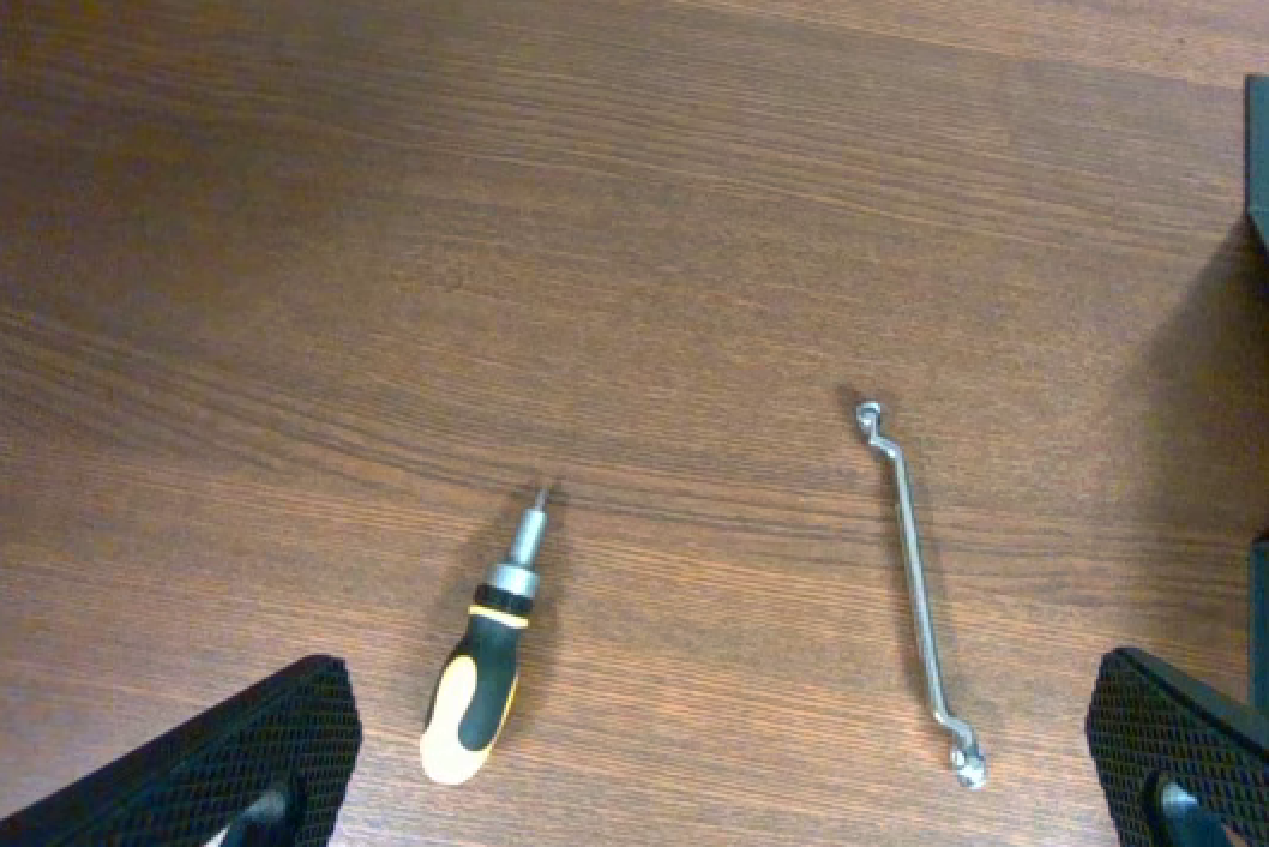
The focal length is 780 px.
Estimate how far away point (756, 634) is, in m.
0.334
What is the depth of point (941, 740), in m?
0.326
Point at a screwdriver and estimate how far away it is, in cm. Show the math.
Pixel: (478, 677)
Endpoints: (444, 782), (542, 488)
Span in pixels = √((542 − 444)² + (782 − 488)²) = 310 px
True span ≈ 12.0 cm
Depth = focal length × true span ÷ span in pixels = 780 × 12.0 ÷ 310 = 30.2 cm
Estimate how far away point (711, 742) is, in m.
0.324
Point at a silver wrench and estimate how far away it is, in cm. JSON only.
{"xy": [970, 764], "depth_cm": 31.0}
